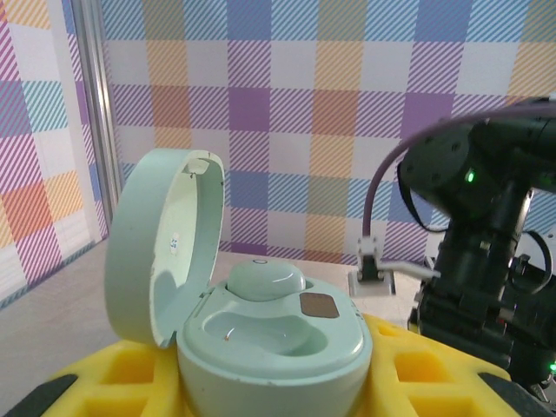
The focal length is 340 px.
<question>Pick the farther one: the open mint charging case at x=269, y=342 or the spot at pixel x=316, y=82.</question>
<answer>spot at pixel x=316, y=82</answer>
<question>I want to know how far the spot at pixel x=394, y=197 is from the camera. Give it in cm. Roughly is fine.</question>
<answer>72</answer>
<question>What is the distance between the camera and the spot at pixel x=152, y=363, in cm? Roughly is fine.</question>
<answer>7</answer>
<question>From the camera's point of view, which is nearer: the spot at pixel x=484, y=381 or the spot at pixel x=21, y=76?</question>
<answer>spot at pixel x=484, y=381</answer>
